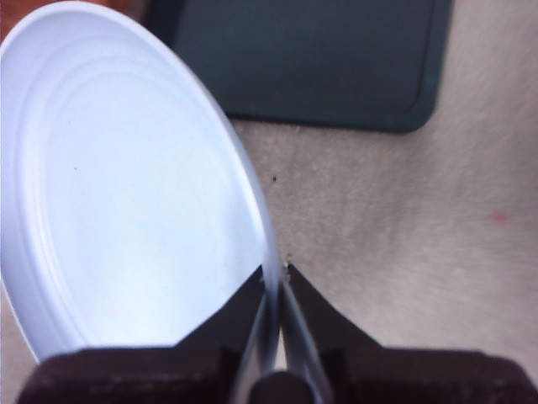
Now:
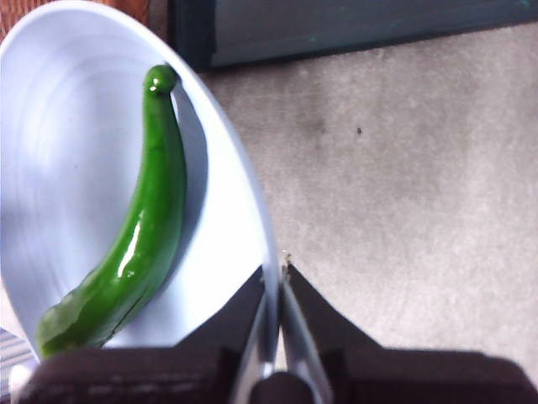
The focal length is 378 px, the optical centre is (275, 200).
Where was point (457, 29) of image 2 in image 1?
[348, 126]
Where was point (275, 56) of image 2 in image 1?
hidden
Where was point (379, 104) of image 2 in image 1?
[291, 163]
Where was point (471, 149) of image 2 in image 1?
[347, 204]
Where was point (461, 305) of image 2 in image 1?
hidden
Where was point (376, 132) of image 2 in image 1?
[286, 182]
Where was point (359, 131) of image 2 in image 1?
[274, 179]
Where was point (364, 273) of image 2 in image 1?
hidden
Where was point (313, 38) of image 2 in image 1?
[252, 106]
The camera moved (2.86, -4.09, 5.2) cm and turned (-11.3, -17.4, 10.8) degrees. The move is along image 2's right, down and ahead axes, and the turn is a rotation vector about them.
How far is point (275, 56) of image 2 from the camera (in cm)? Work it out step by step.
Same point in image 1: hidden, so can't triangulate
Estimated depth ~ 24.7 cm
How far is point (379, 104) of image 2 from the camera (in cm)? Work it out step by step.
Same point in image 1: (291, 163)
Lens distortion: small
Without the rotation = (291, 163) rotated by (11.3, 17.4, -10.8) degrees = (398, 66)
Parallax in y = 66 - 104 = -38 px
Pixels from centre = 66 - 200 = -134 px
Depth = (focal length * move down - pixels from centre * move ahead) / parallax = (378 * (-4.09) - (-134) * 5.2) / (-38) = (-1546.02 - (-696.8)) / (-38) = -849.22 / (-38) = 22.3 cm
